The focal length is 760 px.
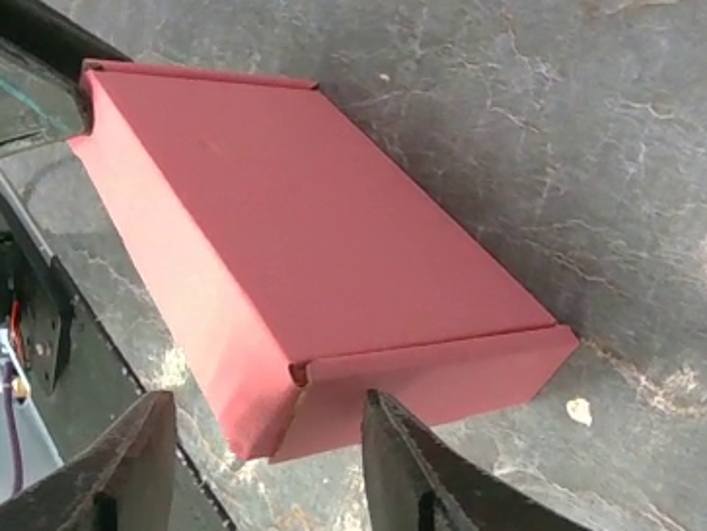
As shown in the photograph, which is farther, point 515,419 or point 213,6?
point 213,6

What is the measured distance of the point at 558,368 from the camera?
192mm

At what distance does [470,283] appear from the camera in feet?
0.612

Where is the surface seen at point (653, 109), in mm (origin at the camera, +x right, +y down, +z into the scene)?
(64, -33, 172)

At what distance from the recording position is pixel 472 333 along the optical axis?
16.9 cm

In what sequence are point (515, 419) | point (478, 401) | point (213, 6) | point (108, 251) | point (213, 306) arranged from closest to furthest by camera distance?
1. point (213, 306)
2. point (478, 401)
3. point (515, 419)
4. point (213, 6)
5. point (108, 251)

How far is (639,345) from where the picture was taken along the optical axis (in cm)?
17.6

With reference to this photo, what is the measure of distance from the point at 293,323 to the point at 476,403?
0.057 meters

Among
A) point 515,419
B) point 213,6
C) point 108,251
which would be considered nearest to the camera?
point 515,419

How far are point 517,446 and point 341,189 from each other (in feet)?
0.268

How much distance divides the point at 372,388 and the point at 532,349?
0.045 meters

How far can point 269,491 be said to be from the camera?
296 millimetres

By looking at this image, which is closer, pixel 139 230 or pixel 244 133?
pixel 139 230

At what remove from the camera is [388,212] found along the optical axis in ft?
0.661

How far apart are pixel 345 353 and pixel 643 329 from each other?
0.072 metres

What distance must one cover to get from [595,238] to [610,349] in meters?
0.026

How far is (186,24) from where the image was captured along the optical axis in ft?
1.069

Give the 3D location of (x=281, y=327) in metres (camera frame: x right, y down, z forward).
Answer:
(-0.014, 0.012, 0.145)

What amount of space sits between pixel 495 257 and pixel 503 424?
0.045 m

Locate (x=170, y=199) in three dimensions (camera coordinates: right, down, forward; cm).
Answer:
(-4.2, -1.5, 17.2)

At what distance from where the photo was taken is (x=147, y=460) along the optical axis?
110 mm

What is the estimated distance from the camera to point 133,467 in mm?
101

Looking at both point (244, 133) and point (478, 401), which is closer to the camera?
point (478, 401)
